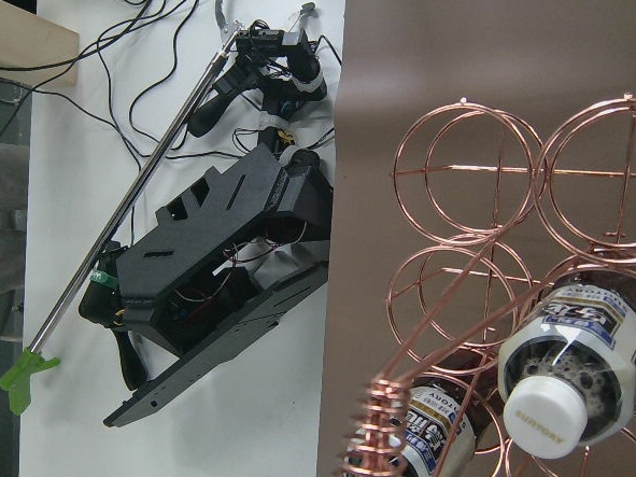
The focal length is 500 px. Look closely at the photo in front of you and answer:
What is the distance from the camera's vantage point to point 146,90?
0.808m

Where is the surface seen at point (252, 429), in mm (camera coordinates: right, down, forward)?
(-93, 270, 707)

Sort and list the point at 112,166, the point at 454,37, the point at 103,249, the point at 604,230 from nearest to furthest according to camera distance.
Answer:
the point at 604,230 → the point at 454,37 → the point at 103,249 → the point at 112,166

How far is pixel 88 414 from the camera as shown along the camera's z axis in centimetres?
85.2

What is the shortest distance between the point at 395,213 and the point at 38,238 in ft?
2.312

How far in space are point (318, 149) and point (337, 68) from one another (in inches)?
4.24

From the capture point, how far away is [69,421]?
2.867 feet

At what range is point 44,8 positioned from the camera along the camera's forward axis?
918 mm

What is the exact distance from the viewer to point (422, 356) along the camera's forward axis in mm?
510

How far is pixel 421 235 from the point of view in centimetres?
51.3

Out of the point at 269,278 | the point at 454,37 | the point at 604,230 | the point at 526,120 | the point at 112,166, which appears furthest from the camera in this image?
the point at 112,166

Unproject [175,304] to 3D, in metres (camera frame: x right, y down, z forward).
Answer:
(-0.169, 0.078, 0.598)

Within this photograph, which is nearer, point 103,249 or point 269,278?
point 269,278

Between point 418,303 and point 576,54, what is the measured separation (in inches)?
10.80

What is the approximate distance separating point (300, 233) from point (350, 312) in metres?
0.132

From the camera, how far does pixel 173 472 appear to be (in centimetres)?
76.8

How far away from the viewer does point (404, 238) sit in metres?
0.520

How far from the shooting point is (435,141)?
503mm

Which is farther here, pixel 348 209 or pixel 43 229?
pixel 43 229

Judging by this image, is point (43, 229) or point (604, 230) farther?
point (43, 229)

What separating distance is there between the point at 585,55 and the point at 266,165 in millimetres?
340

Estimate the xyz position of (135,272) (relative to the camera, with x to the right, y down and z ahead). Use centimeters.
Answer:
(-21.5, 4.1, 59.1)

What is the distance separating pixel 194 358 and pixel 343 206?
9.79 inches
